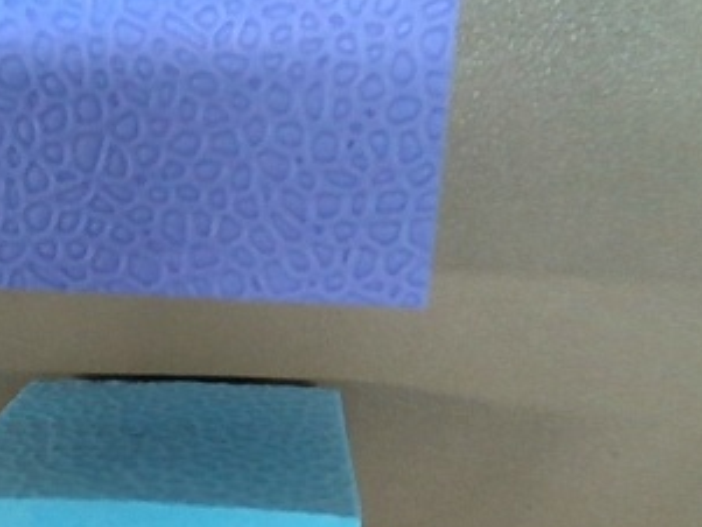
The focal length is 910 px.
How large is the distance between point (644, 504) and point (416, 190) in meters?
0.11

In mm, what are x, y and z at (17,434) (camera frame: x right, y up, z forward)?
(-51, -26, 132)

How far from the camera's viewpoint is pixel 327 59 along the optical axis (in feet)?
0.34

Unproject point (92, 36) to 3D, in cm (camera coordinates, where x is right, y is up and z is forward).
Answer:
(-3.0, 2.6, 10.3)

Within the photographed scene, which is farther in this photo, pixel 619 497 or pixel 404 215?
pixel 619 497

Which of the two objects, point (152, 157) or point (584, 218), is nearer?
point (152, 157)

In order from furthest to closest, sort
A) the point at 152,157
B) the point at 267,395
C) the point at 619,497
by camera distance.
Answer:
the point at 619,497 > the point at 267,395 > the point at 152,157

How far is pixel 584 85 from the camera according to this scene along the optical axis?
173mm

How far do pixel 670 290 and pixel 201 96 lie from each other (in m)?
0.11

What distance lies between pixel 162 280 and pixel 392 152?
0.102 feet

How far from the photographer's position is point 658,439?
188 mm

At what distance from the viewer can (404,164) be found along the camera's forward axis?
108 millimetres

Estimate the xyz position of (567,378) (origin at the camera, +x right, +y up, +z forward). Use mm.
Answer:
(42, -23, 184)

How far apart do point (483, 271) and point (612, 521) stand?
0.198ft

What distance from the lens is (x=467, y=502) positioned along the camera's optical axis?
0.19 metres

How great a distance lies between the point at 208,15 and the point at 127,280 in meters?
0.03

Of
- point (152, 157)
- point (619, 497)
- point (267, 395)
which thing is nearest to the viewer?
point (152, 157)

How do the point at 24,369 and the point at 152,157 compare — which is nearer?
the point at 152,157

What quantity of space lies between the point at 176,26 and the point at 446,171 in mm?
80

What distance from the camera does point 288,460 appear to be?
13.2 cm

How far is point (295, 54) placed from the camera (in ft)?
0.34

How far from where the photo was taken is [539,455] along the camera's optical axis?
186 mm

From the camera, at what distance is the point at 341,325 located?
0.585 feet
